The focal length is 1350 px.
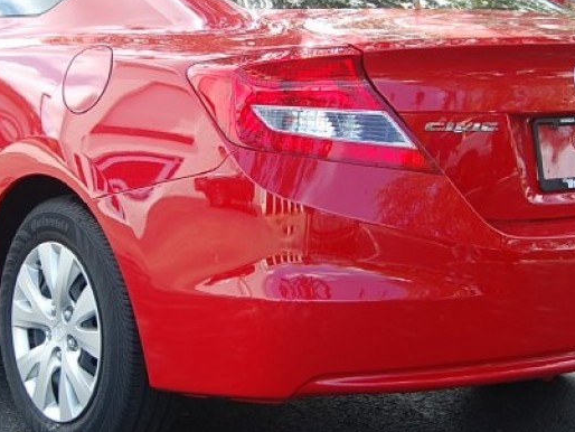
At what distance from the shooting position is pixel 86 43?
3.61 meters

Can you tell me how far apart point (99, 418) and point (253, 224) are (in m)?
0.79

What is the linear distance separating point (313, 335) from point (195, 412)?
123 cm

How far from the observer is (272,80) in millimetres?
3103

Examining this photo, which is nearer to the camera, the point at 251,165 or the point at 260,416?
the point at 251,165

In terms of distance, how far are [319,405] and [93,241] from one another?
3.90 feet

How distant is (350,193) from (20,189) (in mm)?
1191

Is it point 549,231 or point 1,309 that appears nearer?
point 549,231

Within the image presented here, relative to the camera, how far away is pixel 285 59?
10.2ft

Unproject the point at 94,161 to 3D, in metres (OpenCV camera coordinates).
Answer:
(-0.49, -0.14, 3.41)

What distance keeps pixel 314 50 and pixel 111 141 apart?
597 millimetres

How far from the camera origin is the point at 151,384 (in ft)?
10.9

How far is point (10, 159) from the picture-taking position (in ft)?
12.2

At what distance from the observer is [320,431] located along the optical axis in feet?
13.4

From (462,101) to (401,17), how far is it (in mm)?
493

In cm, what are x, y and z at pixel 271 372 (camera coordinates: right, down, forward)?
(-4, 36, 310)

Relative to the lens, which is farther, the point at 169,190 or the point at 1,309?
the point at 1,309

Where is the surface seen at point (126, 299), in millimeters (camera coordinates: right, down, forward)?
(-401, 208, 3365)

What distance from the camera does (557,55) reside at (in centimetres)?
333

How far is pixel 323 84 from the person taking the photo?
3099 millimetres

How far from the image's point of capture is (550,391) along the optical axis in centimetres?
450
